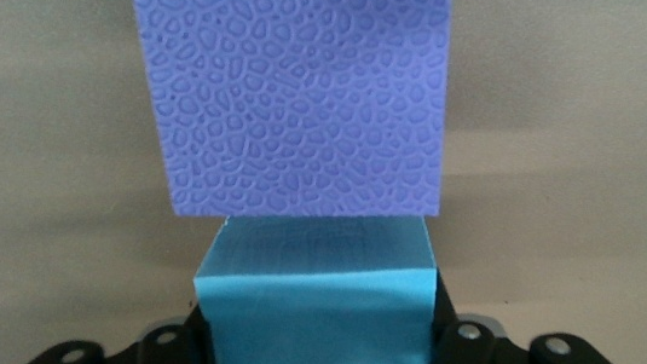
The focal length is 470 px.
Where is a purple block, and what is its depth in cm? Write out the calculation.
Location: (294, 50)
Opposite edges: (148, 74), (445, 74)
Span in pixels = 445 - 148 = 297 px
True span ≈ 6.1 cm
Distance from the camera = focal length · true span / span in pixels = 470 · 6.1 / 297 = 9.7 cm
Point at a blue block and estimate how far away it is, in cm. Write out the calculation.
Location: (316, 305)
Opposite edges: (203, 311), (432, 311)
Span in pixels = 432 - 203 = 229 px
True span ≈ 5.9 cm
Distance from the camera = focal length · true span / span in pixels = 470 · 5.9 / 229 = 12.1 cm
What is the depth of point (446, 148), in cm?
16.2
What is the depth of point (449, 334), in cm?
11.3
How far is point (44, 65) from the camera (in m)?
0.155
